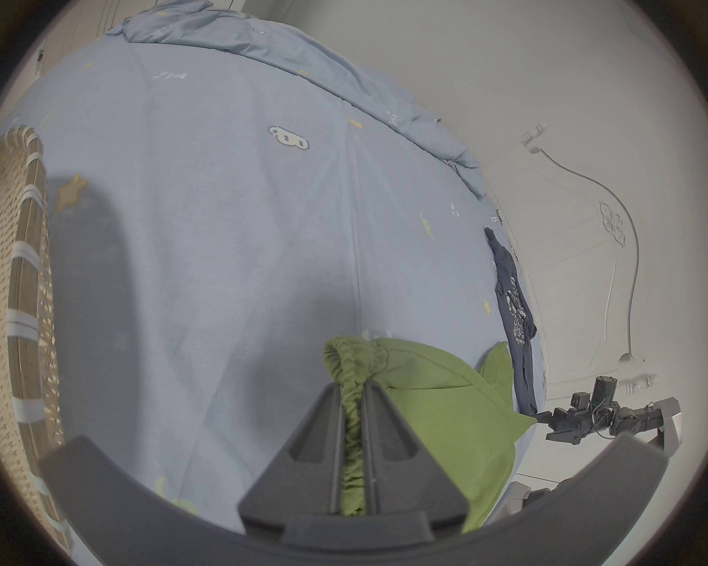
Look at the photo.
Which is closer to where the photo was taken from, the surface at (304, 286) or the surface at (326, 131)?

The surface at (304, 286)

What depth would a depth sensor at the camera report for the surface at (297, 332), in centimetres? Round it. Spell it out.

Thirteen centimetres

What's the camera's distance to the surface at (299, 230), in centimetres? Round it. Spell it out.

Sixteen centimetres

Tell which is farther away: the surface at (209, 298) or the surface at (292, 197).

The surface at (292, 197)

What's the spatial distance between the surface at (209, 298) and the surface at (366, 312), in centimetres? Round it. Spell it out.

Twelve centimetres

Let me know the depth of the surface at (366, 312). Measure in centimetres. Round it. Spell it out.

Seventeen centimetres

